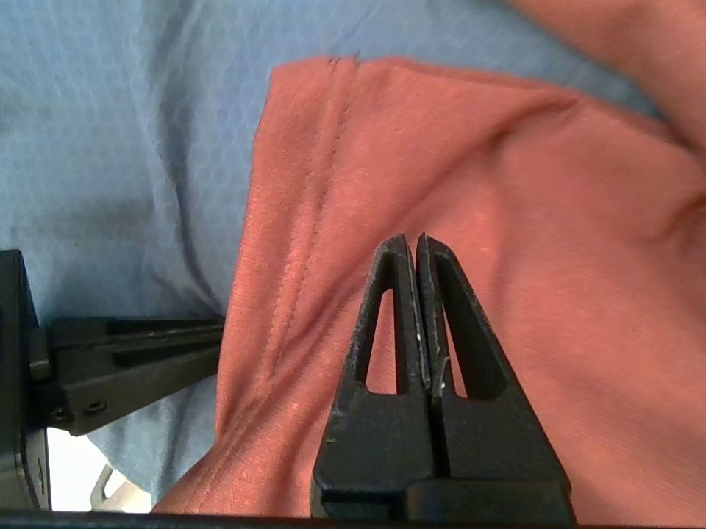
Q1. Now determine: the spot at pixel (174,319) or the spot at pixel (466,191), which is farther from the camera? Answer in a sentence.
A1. Depth comparison of the spot at pixel (174,319) and the spot at pixel (466,191): the farther is the spot at pixel (174,319).

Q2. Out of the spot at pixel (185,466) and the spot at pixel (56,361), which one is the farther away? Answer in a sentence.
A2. Between the spot at pixel (185,466) and the spot at pixel (56,361), the more distant from the lens is the spot at pixel (185,466).

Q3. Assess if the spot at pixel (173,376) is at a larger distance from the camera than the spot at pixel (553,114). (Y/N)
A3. Y

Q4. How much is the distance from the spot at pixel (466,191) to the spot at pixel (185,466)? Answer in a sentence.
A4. The 3D distance between the spot at pixel (466,191) and the spot at pixel (185,466) comes to 16.9 centimeters.

